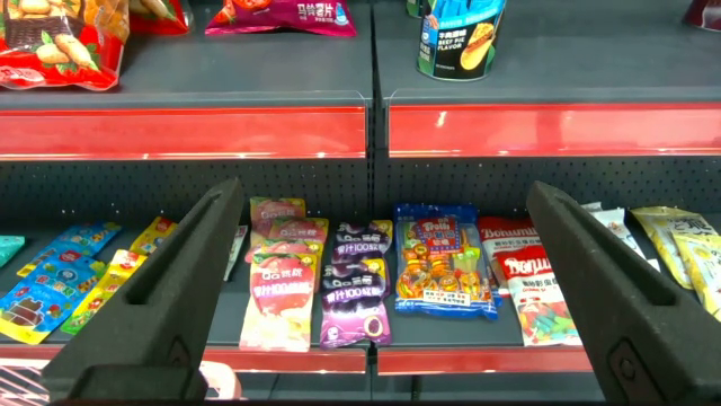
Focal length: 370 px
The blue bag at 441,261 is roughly 6 inches across.
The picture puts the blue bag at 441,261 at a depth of 25 inches.
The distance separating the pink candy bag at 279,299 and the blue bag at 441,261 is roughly 11 inches.
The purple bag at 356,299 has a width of 5 inches.
